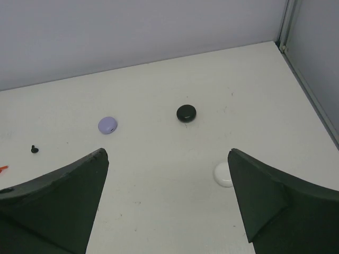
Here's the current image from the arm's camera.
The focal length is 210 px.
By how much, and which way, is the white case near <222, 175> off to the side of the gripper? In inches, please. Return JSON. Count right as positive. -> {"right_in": 4.0}
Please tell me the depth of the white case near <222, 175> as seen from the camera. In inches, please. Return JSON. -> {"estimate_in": 15.7}
